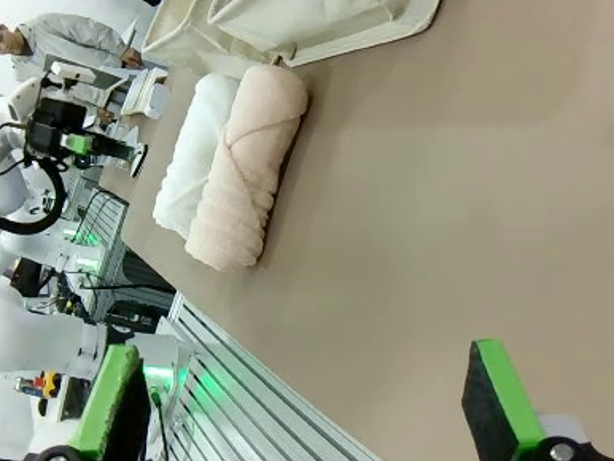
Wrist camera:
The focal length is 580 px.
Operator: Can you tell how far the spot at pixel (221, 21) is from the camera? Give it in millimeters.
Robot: 605 millimeters
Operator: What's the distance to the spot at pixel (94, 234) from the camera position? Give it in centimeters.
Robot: 243.9 centimeters
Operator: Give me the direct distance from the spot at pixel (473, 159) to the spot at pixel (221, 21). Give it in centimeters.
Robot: 36.0 centimeters
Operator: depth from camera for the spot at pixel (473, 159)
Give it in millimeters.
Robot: 374 millimeters
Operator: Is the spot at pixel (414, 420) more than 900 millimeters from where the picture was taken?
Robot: no
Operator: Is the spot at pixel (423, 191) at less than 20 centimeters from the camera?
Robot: no
